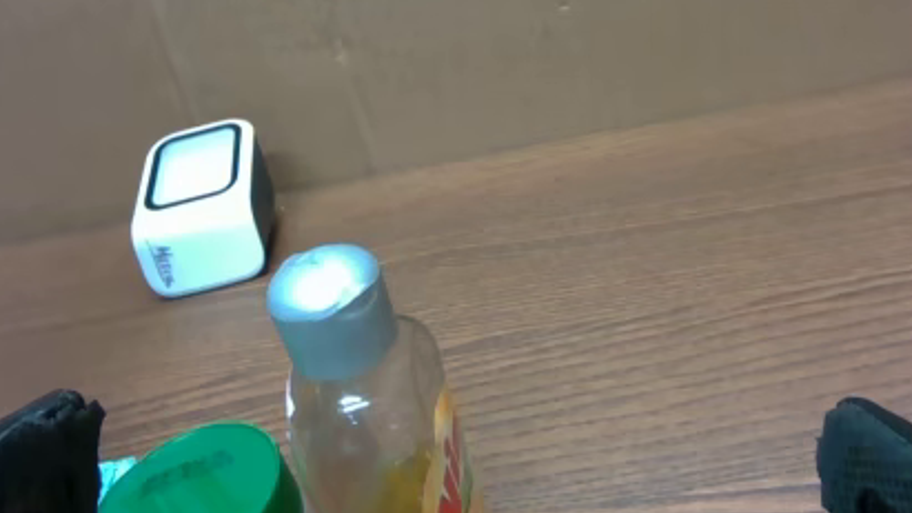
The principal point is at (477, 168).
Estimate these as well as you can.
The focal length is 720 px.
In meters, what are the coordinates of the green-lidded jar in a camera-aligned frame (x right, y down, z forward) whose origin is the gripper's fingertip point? -0.089, 0.076, 0.140
